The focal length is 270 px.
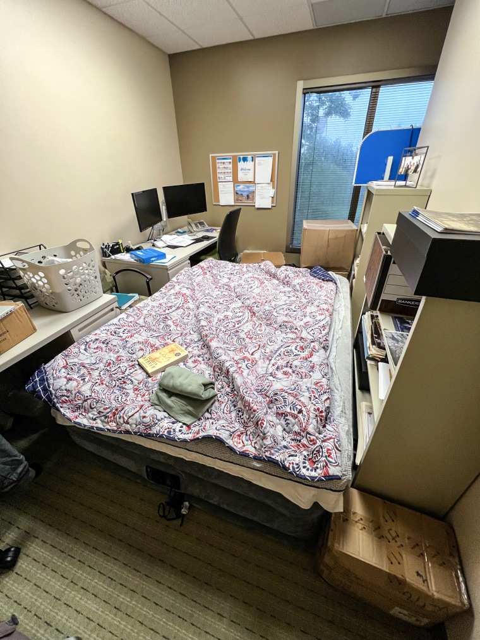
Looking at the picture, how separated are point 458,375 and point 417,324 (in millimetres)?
200

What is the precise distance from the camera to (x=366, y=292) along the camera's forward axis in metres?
1.58

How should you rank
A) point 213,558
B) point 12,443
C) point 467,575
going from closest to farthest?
1. point 467,575
2. point 213,558
3. point 12,443

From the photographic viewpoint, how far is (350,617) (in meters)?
1.00

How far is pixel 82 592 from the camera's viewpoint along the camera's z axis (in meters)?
1.07

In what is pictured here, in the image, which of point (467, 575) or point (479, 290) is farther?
point (467, 575)

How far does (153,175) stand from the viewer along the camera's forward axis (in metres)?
3.06

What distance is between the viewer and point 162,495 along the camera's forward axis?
137cm

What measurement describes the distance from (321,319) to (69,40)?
2.72 meters

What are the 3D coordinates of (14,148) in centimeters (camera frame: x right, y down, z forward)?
(-150, -114, 178)

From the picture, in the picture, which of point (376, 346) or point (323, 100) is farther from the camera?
point (323, 100)

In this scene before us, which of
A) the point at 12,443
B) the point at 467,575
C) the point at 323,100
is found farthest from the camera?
the point at 323,100

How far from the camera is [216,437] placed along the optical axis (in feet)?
3.32

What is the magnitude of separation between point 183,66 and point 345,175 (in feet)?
7.20

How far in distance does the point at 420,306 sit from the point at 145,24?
3.34 m

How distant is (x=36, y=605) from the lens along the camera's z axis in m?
1.04

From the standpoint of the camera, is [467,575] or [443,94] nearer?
[467,575]

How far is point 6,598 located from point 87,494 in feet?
1.32

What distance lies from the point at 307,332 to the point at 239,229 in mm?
2517

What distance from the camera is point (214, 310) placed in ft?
5.86

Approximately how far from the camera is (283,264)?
3174 millimetres

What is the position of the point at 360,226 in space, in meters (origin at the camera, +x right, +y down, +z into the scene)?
(1.11, -0.85, 2.46)

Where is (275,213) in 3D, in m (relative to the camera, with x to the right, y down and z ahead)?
(0.45, -1.36, 3.41)
